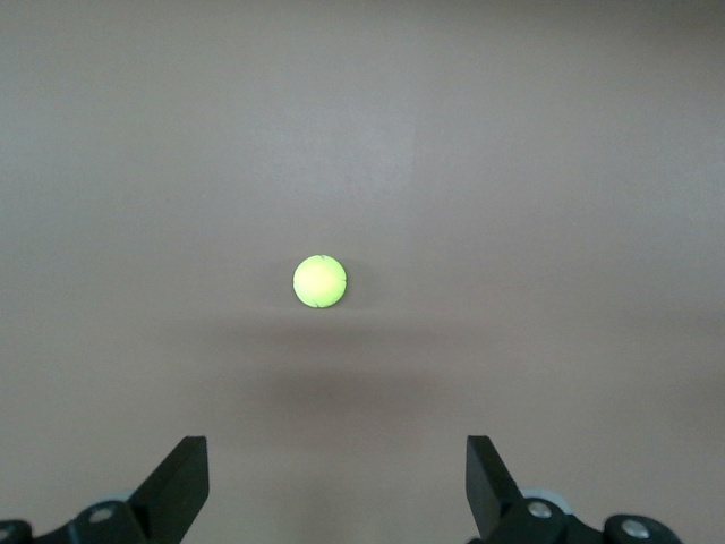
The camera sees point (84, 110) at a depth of 55.3 cm.
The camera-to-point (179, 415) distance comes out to 60.2 cm.
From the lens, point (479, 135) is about 56.9 cm away.
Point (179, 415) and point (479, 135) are 55.2 cm apart.
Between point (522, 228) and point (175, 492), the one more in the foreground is point (175, 492).
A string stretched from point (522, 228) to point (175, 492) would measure 54.5 cm.
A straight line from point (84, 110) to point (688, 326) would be 85.6 cm long.
